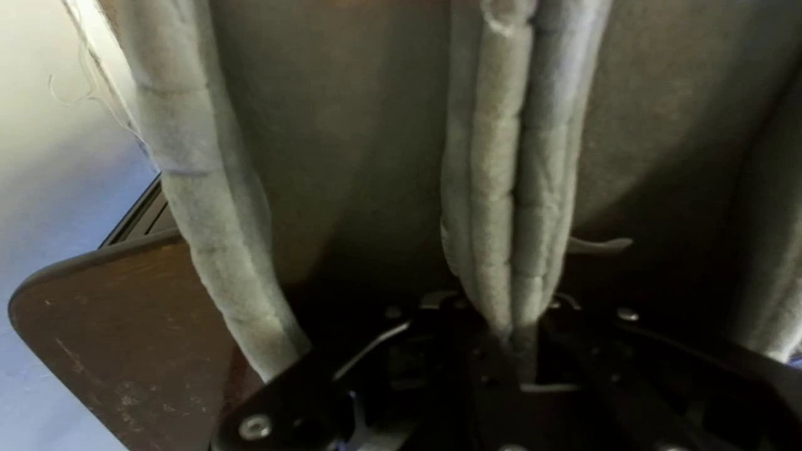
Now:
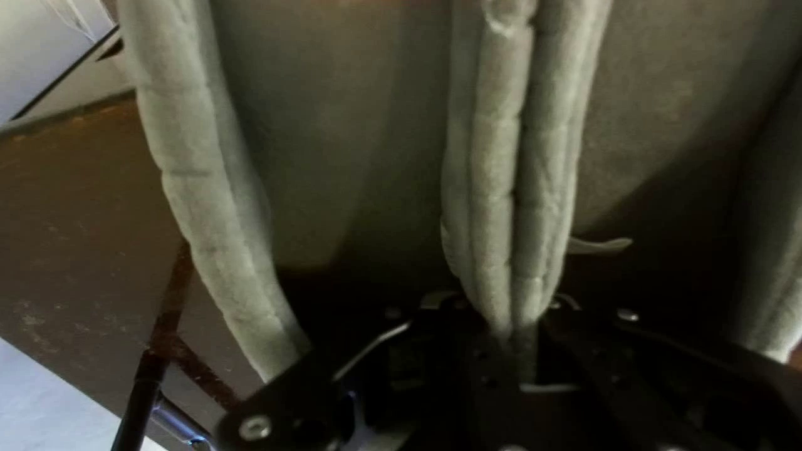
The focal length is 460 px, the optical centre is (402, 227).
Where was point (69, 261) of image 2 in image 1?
[175, 347]
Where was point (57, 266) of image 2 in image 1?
[164, 351]
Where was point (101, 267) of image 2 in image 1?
[200, 352]
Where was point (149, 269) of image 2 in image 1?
[240, 354]
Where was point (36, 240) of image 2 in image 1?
[153, 329]
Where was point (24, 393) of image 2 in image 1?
out of view
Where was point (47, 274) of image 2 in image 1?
[154, 358]
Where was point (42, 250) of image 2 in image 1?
[155, 338]
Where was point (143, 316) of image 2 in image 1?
[224, 397]
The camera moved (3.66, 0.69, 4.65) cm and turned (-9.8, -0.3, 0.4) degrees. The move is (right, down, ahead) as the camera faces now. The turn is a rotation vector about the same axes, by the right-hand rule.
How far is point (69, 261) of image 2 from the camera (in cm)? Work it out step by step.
Same point in image 1: (175, 347)
Lens distortion: small
Corrected for the turn = (175, 347) rotated by (9.8, 0.3, -0.4) degrees = (185, 267)
Shift in x = 185 - 69 = 116 px
Pixels from centre = 185 - 402 = -217 px
Depth = (focal length · move right - pixels from centre · move ahead) / shift = (460 · 3.66 - (-217) · 4.65) / 116 = (1683.6 - (-1009.05)) / 116 = 2692.65 / 116 = 23.2 cm
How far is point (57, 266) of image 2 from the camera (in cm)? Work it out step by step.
Same point in image 1: (164, 351)
Lens distortion: small
Corrected for the turn = (164, 351) rotated by (9.8, 0.3, -0.4) degrees = (175, 271)
Shift in x = 175 - 57 = 118 px
Pixels from centre = 175 - 402 = -227 px
Depth = (focal length · move right - pixels from centre · move ahead) / shift = (460 · 3.66 - (-227) · 4.65) / 118 = (1683.6 - (-1055.55)) / 118 = 2739.15 / 118 = 23.2 cm
